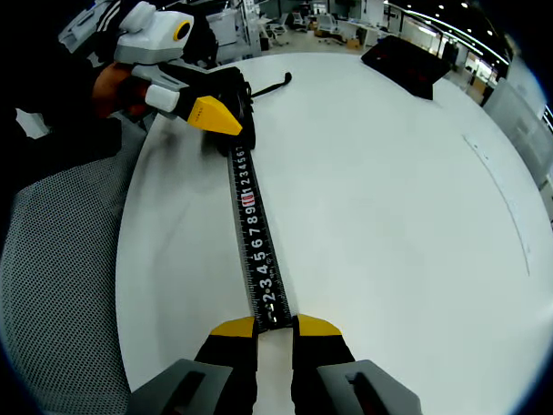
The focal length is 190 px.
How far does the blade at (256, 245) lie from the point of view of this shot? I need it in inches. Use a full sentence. From where the picture was taken, the blade at (256, 245) is about 5.0 in away.
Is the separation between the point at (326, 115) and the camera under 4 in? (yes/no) No
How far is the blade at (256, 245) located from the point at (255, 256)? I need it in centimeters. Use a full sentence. The blade at (256, 245) and the point at (255, 256) are 0.8 cm apart.
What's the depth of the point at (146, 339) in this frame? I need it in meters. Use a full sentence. The point at (146, 339) lies at roughly 0.112 m from the camera.
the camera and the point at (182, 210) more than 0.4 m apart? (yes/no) No
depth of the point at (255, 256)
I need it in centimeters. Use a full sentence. The z-distance from the camera to the point at (255, 256) is 12.5 cm.
